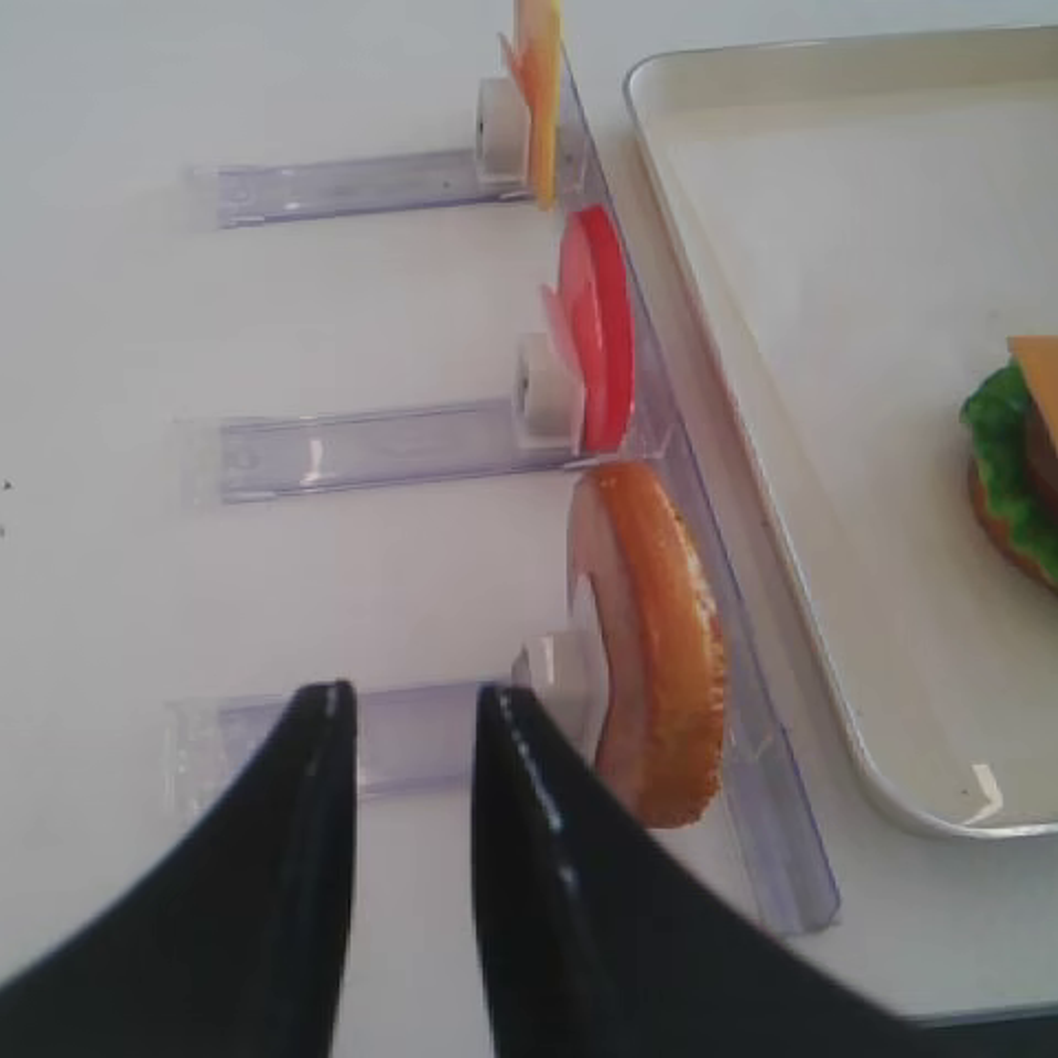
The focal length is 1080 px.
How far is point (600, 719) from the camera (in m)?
0.249
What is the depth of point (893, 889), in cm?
27.7
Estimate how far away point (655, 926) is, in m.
0.072
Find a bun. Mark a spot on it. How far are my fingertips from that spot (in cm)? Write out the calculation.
Where the fingertips would meet: at (417, 728), depth: about 12.1 cm
Bun: at (629, 538), depth: about 23.4 cm
Forward = object depth - fingertip depth = 23.4 - 12.1 = 11.3 cm
Right of the fingertips: about 4.7 cm
Down from the fingertips: about -1.5 cm
Total distance = sqrt(forward^2 + right^2 + down^2) = sqrt(11.3^2 + 4.7^2 + (-1.5)^2) = 12.3 cm
